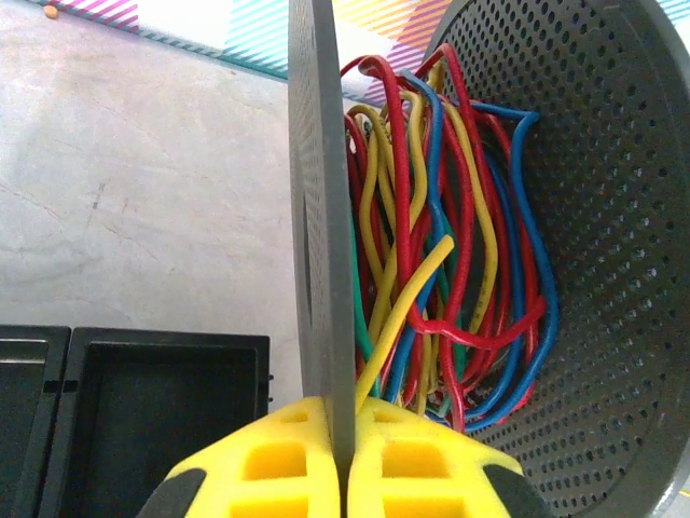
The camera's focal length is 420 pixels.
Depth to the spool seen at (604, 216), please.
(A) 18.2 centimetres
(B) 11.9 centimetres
B
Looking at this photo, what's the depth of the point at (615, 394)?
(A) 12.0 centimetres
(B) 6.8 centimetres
A
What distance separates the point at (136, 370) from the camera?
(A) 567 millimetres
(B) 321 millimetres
B
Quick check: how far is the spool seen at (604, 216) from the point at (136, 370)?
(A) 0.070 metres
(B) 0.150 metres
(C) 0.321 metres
C
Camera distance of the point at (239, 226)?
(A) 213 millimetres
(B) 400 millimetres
B
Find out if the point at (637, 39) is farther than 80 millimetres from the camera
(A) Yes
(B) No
A
